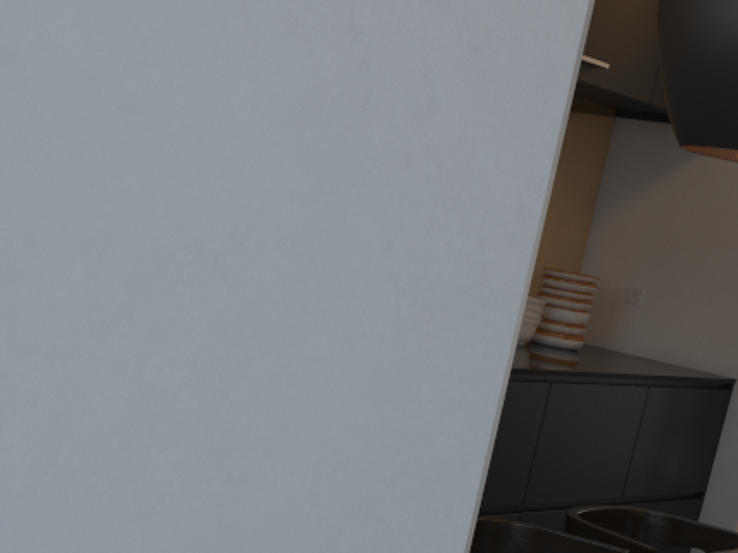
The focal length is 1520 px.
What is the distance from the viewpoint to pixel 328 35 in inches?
9.2

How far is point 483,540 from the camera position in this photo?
327 cm

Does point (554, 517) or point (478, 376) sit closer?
point (478, 376)

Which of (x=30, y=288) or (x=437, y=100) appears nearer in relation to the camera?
(x=30, y=288)

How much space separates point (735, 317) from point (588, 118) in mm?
904

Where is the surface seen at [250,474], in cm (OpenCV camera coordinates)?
(-2, 3, 24)

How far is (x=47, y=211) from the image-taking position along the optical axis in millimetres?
197

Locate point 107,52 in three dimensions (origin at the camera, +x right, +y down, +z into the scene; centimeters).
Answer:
(-3, -3, 20)

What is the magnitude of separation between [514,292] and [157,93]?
10 cm

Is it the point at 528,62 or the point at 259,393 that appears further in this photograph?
the point at 528,62

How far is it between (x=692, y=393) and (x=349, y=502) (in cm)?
528

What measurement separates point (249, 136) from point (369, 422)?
0.06 meters

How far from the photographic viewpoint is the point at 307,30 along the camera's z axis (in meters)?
0.23

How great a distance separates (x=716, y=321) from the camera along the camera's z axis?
18.8 ft

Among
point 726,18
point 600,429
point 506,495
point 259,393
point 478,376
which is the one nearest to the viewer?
point 259,393

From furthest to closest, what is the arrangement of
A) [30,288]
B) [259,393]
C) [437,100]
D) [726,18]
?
[726,18]
[437,100]
[259,393]
[30,288]

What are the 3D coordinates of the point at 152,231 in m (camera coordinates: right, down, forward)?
(-0.03, -0.01, 0.21)

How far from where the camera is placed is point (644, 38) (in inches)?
201

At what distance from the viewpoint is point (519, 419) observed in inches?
179

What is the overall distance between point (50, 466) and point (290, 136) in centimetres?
6

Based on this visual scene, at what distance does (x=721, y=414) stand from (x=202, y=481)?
5573mm

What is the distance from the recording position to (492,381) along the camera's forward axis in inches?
11.4

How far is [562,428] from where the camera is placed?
4.76 m
